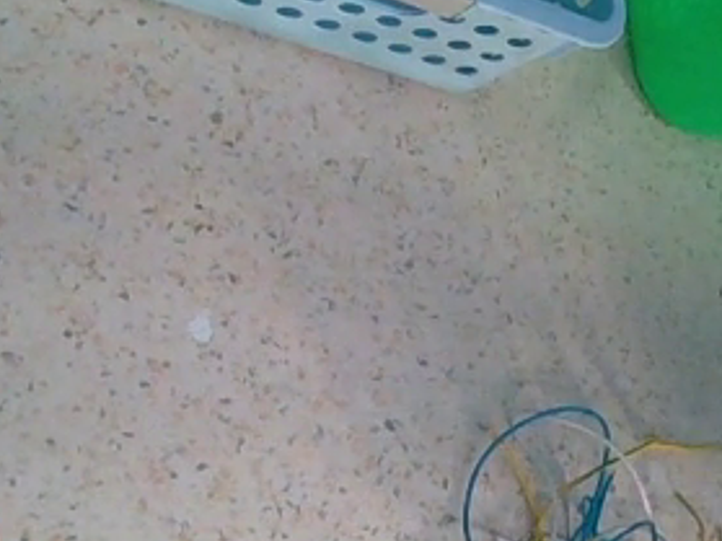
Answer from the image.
In camera coordinates, point (260,506) has a depth of 31.7 cm.
In camera coordinates, point (451,265) has a depth of 37.6 cm.
In camera coordinates, point (454,425) has a depth of 36.0 cm.
In camera coordinates, point (568,539) has a depth of 37.4 cm.
In camera coordinates, point (477,200) has a depth of 39.0 cm.
In camera coordinates, point (37,249) has a depth of 30.0 cm.
Looking through the camera, point (591,182) is about 42.5 cm away.
Point (591,182) and point (260,506) are 20.0 cm apart.
